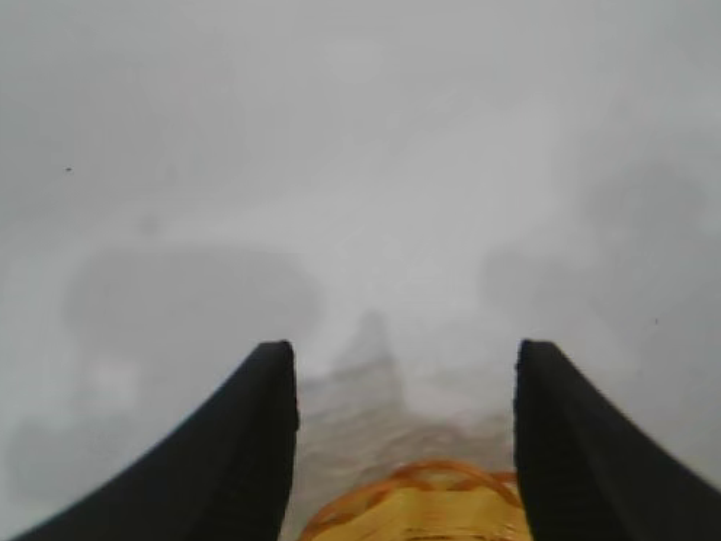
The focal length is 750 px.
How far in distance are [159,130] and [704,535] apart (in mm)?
259

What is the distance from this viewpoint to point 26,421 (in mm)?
272

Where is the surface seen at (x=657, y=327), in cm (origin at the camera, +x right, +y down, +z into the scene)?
(11.4, 2.2, 28.4)

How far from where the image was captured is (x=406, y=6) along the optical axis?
0.313m

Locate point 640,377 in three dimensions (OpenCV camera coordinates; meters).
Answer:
(0.106, 0.040, 0.281)

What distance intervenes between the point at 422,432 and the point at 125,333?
112 millimetres

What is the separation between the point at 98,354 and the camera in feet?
0.904

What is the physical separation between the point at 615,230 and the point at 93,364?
0.200 meters

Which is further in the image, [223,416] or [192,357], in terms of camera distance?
[192,357]

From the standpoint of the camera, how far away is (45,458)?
270 millimetres

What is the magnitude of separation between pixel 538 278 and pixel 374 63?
0.111 meters

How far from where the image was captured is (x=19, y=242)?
279 mm

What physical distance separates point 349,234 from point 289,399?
0.171m

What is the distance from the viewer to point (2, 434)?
0.271 m

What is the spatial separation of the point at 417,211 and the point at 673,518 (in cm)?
21.8

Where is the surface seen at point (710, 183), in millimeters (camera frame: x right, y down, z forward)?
(140, -34, 292)

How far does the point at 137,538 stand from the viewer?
7.2 centimetres

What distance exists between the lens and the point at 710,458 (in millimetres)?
278

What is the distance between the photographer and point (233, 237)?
283 millimetres

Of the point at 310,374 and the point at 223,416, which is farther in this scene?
the point at 310,374
